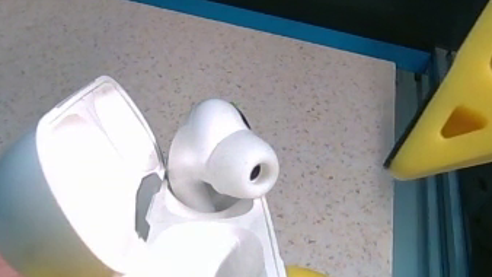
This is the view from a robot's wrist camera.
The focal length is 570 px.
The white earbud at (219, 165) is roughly 0.014m across.
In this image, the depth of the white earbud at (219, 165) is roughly 0.079m.
